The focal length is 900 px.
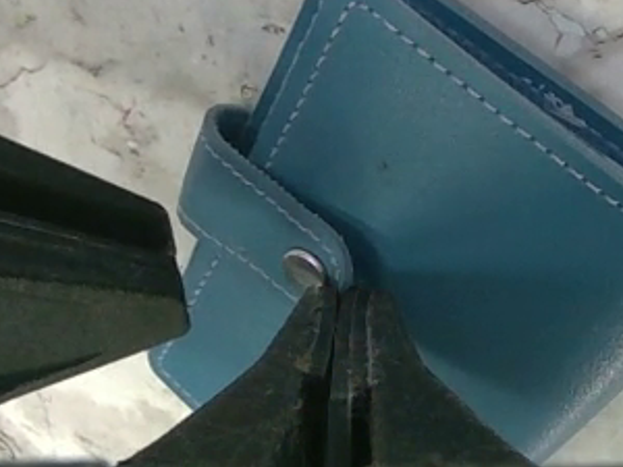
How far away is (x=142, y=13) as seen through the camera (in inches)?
6.95

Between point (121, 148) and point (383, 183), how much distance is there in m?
0.08

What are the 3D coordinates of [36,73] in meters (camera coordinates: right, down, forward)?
(-0.060, -0.035, 0.201)

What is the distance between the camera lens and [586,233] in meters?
0.13

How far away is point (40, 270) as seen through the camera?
4.61 inches

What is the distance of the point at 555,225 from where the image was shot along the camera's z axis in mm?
128

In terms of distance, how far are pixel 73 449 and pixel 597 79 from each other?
192 mm

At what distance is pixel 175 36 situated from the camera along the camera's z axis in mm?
174

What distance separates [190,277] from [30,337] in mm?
52

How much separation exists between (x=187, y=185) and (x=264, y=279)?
0.073 feet

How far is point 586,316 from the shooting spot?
0.431ft

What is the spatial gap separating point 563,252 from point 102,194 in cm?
6.7

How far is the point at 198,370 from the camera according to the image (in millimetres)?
185

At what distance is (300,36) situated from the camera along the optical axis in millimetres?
141

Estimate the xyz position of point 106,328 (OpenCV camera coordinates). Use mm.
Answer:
(-29, 13, 131)

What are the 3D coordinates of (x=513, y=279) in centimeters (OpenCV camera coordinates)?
(3.1, 0.7, 13.5)

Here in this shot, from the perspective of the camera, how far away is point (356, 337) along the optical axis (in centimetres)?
11.9

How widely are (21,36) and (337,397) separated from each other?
0.13 metres
